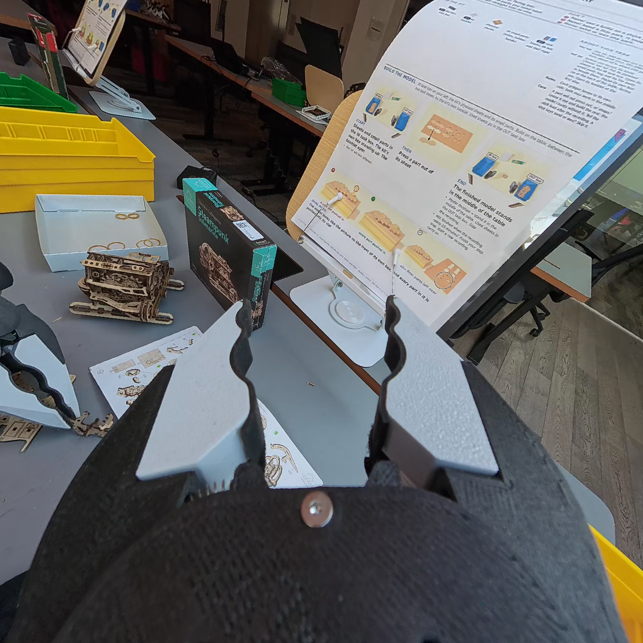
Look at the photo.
(1) How far is point (399, 280) from where the picture was taken? Tell me briefly.
Solution: The range from the camera to point (399, 280) is 37.7 centimetres.
(2) Estimate the distance between the camera and point (639, 562). Tell me briefly.
Solution: In camera coordinates, point (639, 562) has a depth of 119.1 centimetres.
(3) If I'm looking through this camera, how far away is point (350, 509)? Tell me briefly.
Solution: Along the camera's viewing axis, point (350, 509) is 5.0 centimetres out.
(4) Can you estimate how far point (639, 562) is from point (620, 450)? Tell me briefly.
Solution: As the crow flies, point (620, 450) to point (639, 562) is 66.5 centimetres.
(5) From the camera, how far is point (335, 319)? Tell me briefly.
Solution: The depth at point (335, 319) is 53.8 centimetres.
